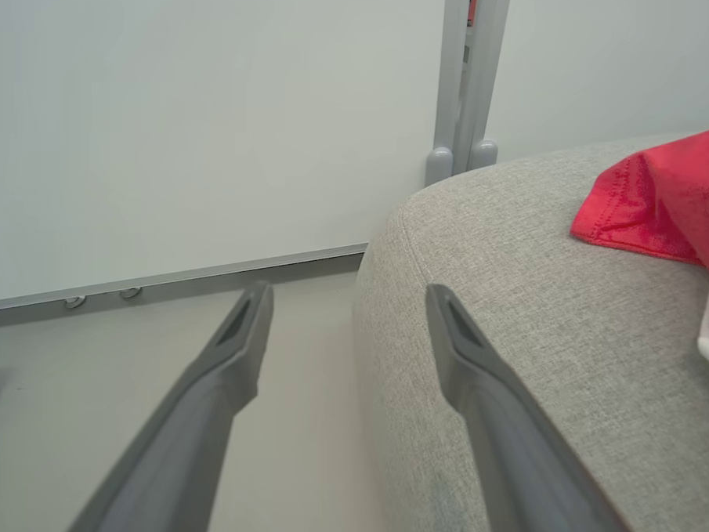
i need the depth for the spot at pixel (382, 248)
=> approximately 296 millimetres
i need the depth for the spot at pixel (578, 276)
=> approximately 201 millimetres
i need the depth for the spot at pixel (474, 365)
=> approximately 81 millimetres
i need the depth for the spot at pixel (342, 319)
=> approximately 632 millimetres
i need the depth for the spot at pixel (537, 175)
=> approximately 279 millimetres
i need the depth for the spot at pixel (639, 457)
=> approximately 141 millimetres
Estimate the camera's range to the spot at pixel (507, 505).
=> approximately 61 millimetres
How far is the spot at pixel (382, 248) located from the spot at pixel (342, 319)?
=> approximately 353 millimetres
